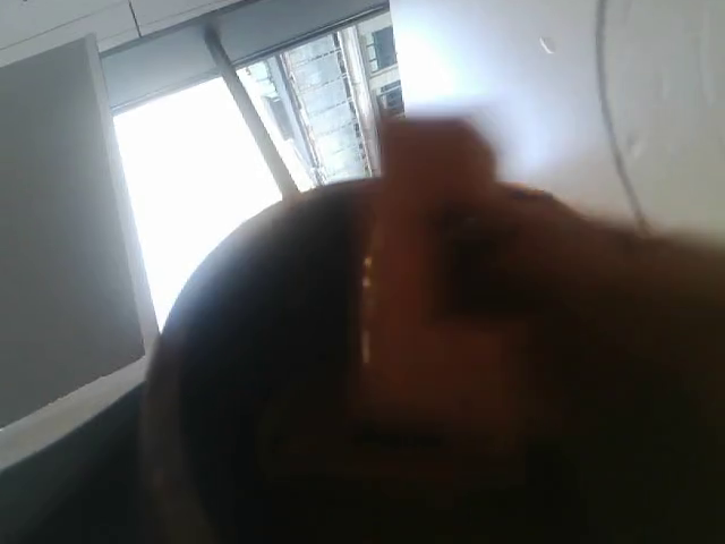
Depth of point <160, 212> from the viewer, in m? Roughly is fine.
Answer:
2.01 m
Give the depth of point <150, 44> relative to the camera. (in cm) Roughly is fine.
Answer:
183 cm
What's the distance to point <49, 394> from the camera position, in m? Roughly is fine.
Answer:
1.05 m
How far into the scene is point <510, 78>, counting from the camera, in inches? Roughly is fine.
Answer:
17 in
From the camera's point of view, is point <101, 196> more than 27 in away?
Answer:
yes
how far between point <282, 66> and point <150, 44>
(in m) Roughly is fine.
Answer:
0.60 m
